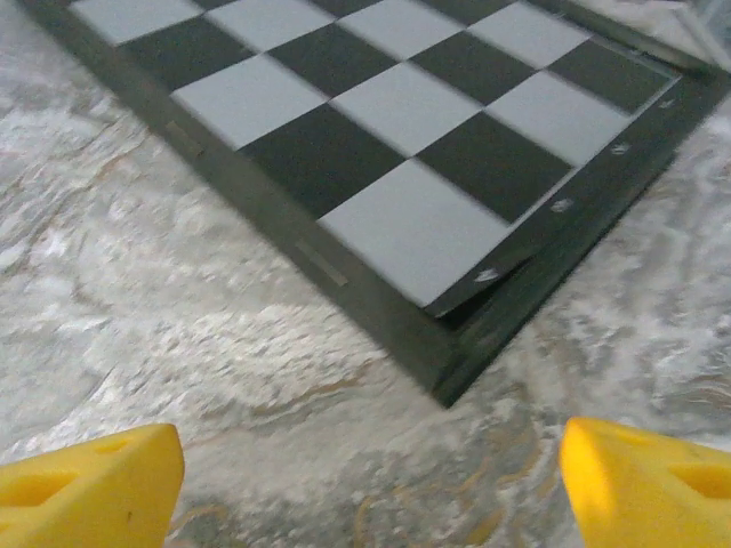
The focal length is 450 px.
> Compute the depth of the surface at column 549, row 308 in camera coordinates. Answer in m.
It's 0.163 meters away.
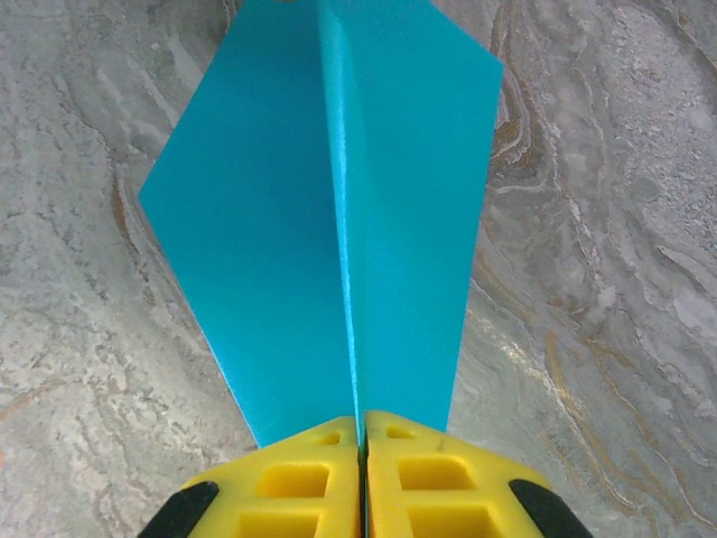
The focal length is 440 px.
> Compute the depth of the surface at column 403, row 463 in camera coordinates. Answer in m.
It's 0.070 meters away.
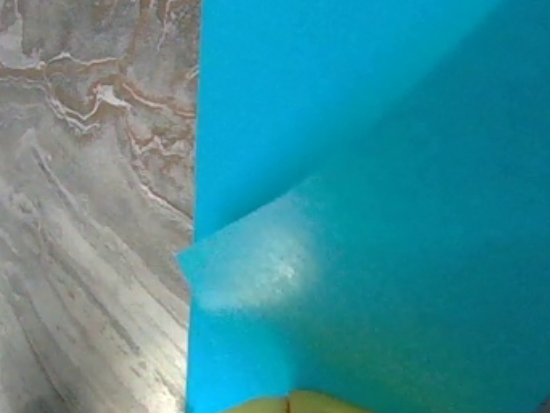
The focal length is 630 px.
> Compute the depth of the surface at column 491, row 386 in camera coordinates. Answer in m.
It's 0.072 meters away.
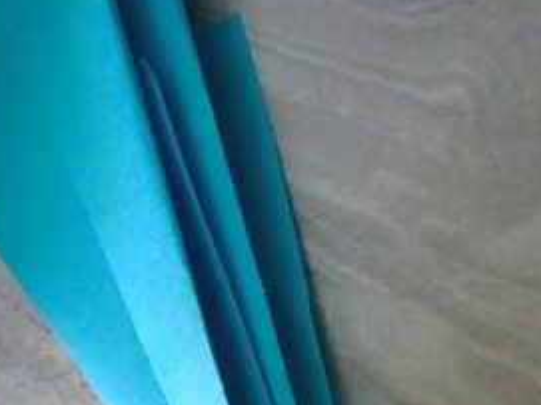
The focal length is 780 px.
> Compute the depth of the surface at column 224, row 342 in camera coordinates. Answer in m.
It's 0.094 meters away.
